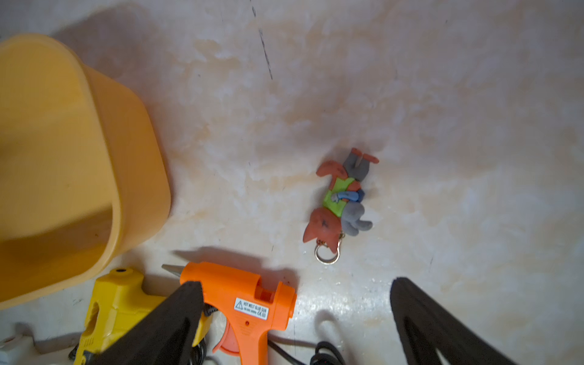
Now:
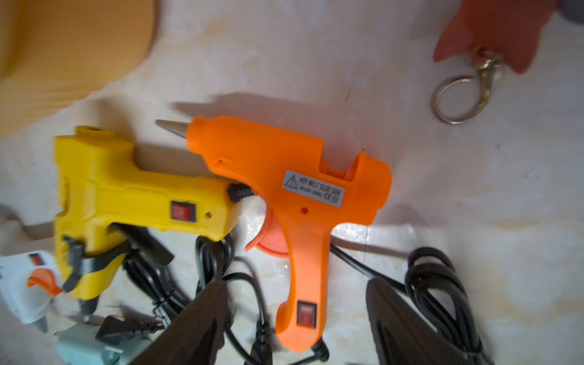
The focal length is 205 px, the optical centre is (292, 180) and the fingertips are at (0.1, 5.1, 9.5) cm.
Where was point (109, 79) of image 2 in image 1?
[137, 243]
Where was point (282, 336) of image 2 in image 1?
out of view
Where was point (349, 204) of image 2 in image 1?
[271, 318]
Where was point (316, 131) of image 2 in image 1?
[256, 267]
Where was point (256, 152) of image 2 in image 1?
[219, 289]
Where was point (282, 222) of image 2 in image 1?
[235, 331]
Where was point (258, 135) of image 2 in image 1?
[220, 279]
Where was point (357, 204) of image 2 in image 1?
[276, 317]
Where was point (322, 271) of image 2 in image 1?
[260, 363]
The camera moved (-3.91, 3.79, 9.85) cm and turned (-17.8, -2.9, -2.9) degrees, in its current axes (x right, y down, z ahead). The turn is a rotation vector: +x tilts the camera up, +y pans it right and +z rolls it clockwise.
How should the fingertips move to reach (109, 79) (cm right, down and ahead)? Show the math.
Match in image 1: (137, 243)
Lens distortion: small, but non-square pixels can throw off triangulation
Estimated depth ≈ 11.7 cm
Right of the camera ≈ -10.5 cm
Down from the camera ≈ -5.4 cm
From the fingertips = (right, down, depth) - fingertips = (-10.5, -5.4, 11.7) - (0.1, 5.1, 9.5) = (-10.6, -10.5, 2.2) cm
If I closed now, would that point be between the fingertips? no
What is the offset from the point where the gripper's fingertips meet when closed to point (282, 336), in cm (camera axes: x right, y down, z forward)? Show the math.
Match in image 1: out of view, so can't triangulate
Estimated depth ≈ 11.8 cm
Right of the camera ≈ -0.6 cm
Down from the camera ≈ 8.4 cm
From the fingertips = (right, down, depth) - fingertips = (-0.6, 8.4, 11.8) - (0.1, 5.1, 9.5) = (-0.7, 3.3, 2.3) cm
If I closed now, would that point be between the fingertips? no
